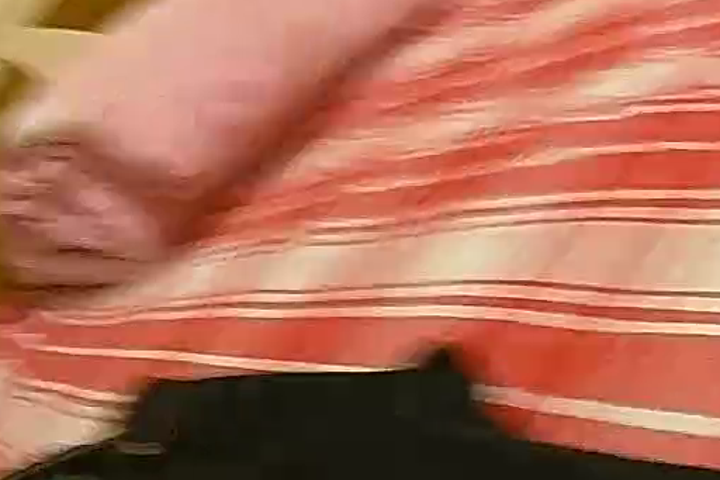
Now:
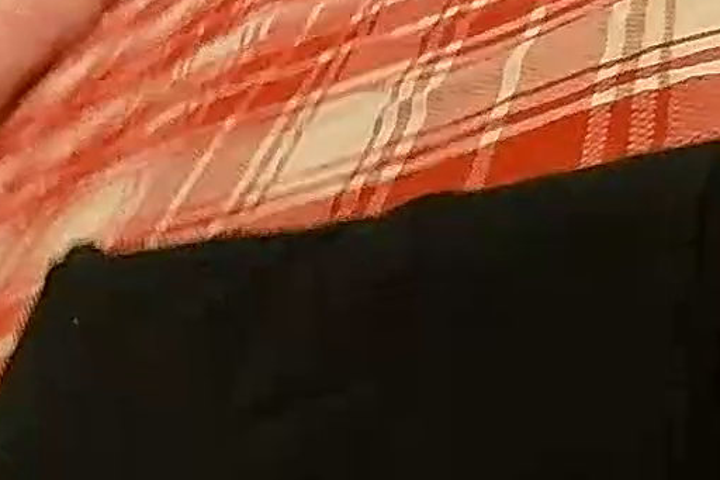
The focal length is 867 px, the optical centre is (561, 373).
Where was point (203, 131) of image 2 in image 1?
[596, 194]
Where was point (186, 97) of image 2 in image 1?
[574, 139]
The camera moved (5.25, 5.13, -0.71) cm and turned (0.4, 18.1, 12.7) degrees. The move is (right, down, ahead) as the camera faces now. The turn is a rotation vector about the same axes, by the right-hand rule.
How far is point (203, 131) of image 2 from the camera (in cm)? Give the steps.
Match in image 1: (596, 194)
Lens distortion: too large to triangulate
Depth by eye: about 40.3 cm
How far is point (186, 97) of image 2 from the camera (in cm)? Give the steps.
Match in image 1: (574, 139)
Lens distortion: too large to triangulate
Depth by eye: about 46.4 cm
